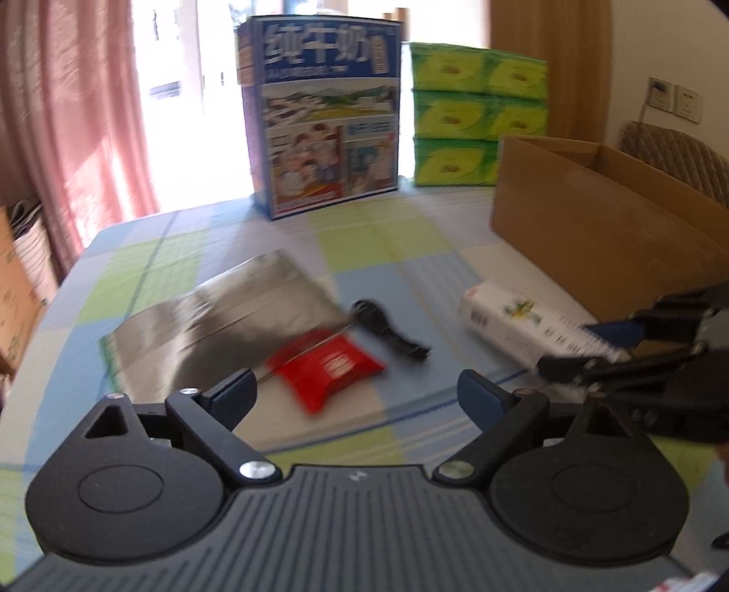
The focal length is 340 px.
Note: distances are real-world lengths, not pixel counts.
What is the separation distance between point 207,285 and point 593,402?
0.23m

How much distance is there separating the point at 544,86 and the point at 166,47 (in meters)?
1.42

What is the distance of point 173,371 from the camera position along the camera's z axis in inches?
7.55

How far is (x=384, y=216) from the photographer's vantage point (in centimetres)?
45.3

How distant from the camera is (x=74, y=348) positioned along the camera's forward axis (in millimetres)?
244

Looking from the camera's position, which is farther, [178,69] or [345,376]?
[178,69]

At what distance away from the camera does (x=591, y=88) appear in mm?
630

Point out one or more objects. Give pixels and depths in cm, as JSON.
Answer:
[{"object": "silver foil bag", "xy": [214, 318], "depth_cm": 20.8}, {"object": "blue milk carton box", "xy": [325, 118], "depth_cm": 41.0}, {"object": "black key fob", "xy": [387, 328], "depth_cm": 26.3}, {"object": "red pouch", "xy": [325, 366], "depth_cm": 21.7}]

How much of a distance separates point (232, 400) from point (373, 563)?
0.09 metres

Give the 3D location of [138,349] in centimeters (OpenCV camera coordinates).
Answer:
(-14.7, 4.0, 19.2)

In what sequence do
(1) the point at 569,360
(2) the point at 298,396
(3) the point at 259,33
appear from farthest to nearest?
(3) the point at 259,33
(2) the point at 298,396
(1) the point at 569,360

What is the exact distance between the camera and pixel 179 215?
48.9cm

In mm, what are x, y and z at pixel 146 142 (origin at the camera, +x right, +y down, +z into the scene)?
(-803, -562, 1027)

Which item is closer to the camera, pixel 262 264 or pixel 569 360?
pixel 569 360

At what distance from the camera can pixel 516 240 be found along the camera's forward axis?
37.3 cm

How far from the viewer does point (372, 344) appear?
26.2 centimetres

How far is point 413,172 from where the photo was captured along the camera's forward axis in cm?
53.8

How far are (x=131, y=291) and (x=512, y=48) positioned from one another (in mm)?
786
